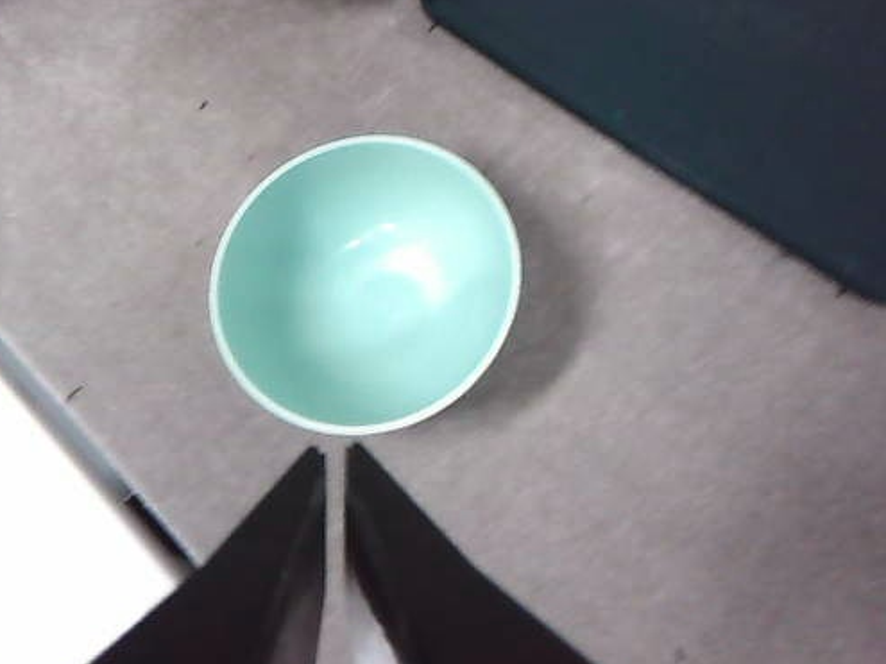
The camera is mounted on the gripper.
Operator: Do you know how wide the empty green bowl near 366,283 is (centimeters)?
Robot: 12.0 cm
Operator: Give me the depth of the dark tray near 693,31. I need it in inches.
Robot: 14.3 in
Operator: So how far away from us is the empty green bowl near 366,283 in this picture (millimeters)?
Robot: 359 mm
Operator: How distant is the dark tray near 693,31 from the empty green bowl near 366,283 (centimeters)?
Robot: 18.6 cm
